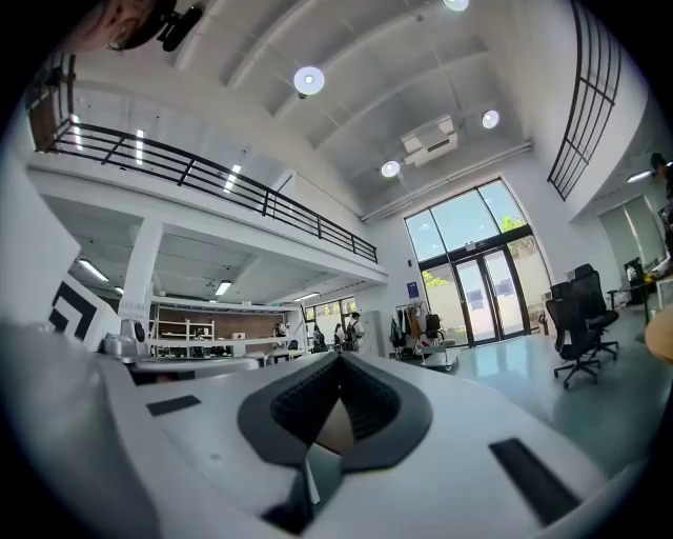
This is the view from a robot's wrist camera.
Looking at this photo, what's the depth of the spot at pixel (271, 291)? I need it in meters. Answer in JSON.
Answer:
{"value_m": 5.04}
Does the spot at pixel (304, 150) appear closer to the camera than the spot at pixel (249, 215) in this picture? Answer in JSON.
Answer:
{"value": false}
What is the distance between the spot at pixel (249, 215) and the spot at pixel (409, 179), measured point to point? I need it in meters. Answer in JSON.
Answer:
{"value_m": 5.27}
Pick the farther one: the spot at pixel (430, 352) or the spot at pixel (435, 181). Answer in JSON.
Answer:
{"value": "spot at pixel (435, 181)"}
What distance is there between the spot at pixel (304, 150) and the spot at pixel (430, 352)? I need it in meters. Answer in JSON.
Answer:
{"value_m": 6.11}
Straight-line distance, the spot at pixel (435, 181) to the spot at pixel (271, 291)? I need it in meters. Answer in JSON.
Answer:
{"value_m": 6.36}
